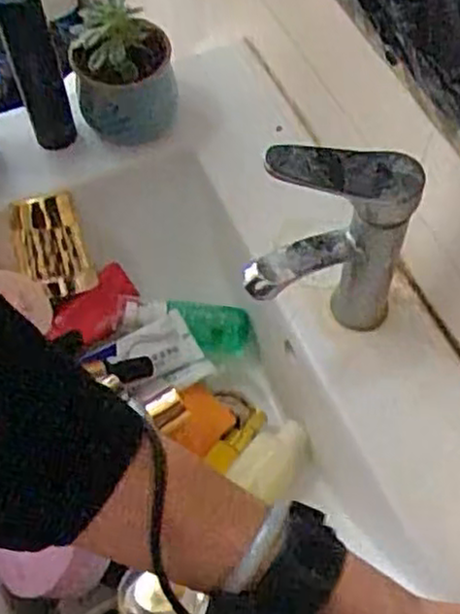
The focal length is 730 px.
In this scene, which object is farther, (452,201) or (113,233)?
(113,233)

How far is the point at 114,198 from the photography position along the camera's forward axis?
2.326 feet

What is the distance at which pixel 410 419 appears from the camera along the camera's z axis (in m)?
0.594

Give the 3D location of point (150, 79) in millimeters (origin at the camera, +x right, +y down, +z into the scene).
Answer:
(-67, -193, 613)

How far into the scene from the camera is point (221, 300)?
0.716 m

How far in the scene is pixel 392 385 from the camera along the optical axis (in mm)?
598

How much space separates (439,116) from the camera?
0.483 m

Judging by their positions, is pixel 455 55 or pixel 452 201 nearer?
pixel 455 55

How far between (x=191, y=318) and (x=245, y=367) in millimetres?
72

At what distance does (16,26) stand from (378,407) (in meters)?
0.451

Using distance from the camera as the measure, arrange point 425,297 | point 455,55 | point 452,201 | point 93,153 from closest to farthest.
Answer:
point 455,55, point 452,201, point 425,297, point 93,153

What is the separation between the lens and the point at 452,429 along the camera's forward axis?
22.91 inches

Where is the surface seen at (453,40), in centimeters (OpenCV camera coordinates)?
(13.4, -16.0, 43.0)

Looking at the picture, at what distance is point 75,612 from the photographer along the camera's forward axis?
554mm

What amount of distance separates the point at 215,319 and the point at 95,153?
0.197 m

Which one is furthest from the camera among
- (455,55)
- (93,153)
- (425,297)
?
(93,153)

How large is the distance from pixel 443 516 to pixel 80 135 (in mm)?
471

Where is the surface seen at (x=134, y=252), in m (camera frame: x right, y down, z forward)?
(-0.094, -0.054, 0.718)

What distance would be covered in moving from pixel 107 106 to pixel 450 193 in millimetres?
315

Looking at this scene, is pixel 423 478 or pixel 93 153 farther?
pixel 93 153

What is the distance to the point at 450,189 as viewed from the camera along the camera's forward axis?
0.561 meters

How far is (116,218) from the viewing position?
71.4 centimetres

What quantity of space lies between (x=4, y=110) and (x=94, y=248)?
0.153 m
